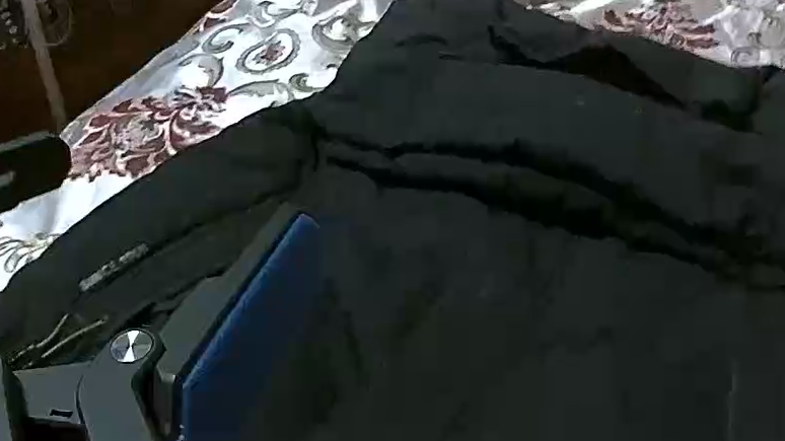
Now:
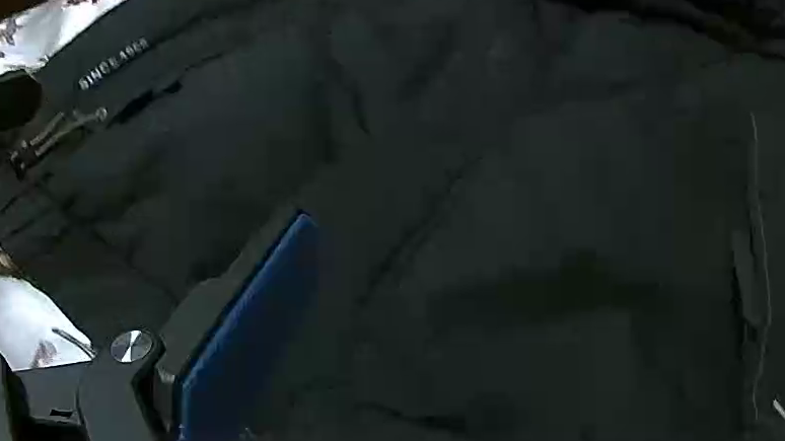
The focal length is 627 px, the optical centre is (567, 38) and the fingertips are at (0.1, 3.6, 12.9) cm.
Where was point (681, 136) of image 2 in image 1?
[663, 392]
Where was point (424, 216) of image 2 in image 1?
out of view
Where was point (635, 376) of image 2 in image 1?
out of view
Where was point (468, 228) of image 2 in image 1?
out of view
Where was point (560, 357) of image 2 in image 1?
out of view
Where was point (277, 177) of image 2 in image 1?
[276, 432]
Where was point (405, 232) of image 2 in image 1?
out of view
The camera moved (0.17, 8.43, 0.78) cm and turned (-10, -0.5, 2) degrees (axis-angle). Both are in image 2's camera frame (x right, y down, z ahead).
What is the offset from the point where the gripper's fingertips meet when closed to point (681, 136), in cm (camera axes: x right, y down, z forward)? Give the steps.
Same point in image 1: (663, 392)
Lens distortion: too large to triangulate
Depth ≈ 32.3 cm
Right of the camera = (x - centre x) · depth / focal length = (681 - 567) · 32.3 / 627 = 5.9 cm
Down from the camera = (y - centre y) · depth / focal length = (136 - 38) · 32.3 / 627 = 5.0 cm
From the fingertips = (right, down, depth) - fingertips = (5.9, 5.0, 32.3) - (0.1, 3.6, 12.9) = (5.8, 1.4, 19.4) cm
Between the fingers? no
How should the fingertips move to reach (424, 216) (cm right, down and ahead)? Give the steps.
Same point in image 1: out of view, so can't triangulate
Depth ≈ 25.9 cm
Right of the camera ≈ -6.2 cm
Down from the camera ≈ 7.7 cm
From the fingertips = (right, down, depth) - fingertips = (-6.2, 7.7, 25.9) - (0.1, 3.6, 12.9) = (-6.3, 4.1, 13.0) cm
Between the fingers? no
